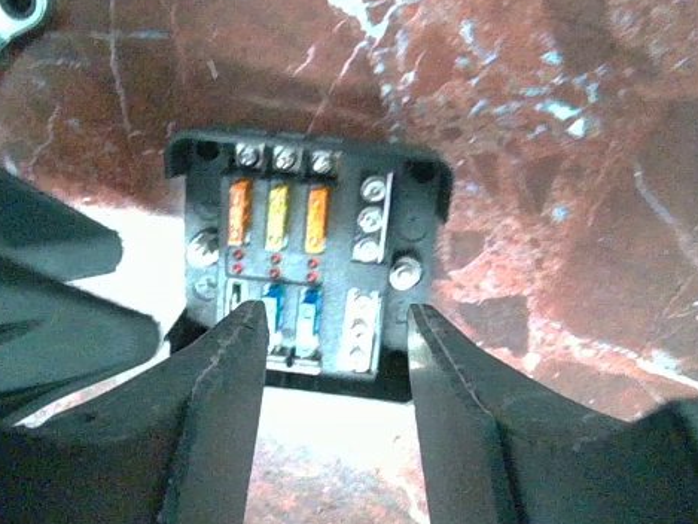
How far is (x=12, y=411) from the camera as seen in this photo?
141 millimetres

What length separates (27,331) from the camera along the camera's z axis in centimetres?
13.4

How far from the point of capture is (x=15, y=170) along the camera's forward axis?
21.2 centimetres

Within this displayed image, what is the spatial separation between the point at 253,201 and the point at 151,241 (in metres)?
0.057

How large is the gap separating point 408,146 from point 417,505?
15.4 cm

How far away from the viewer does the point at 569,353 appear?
0.224 m

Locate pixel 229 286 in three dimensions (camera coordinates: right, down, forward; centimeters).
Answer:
(-4.0, 0.8, 19.6)

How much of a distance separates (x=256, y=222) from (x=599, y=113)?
0.120 metres

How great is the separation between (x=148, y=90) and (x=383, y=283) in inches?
4.17

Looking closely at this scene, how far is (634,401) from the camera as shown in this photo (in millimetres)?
228

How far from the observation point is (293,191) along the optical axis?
0.183 m

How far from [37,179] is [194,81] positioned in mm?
71

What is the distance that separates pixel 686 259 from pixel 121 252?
196mm

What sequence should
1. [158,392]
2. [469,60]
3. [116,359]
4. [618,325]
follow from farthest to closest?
[618,325] → [469,60] → [116,359] → [158,392]

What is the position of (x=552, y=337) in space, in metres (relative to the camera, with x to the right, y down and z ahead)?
(0.077, 0.028, 0.222)

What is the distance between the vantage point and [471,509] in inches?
2.68

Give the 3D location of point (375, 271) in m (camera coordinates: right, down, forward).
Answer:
(0.009, 0.003, 0.191)

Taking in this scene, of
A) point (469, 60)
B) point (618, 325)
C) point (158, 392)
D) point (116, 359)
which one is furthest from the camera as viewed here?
point (618, 325)

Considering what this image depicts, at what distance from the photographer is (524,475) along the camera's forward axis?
0.048m

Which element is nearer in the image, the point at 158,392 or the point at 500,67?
the point at 158,392

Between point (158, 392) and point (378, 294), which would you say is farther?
point (378, 294)

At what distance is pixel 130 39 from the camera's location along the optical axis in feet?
0.642
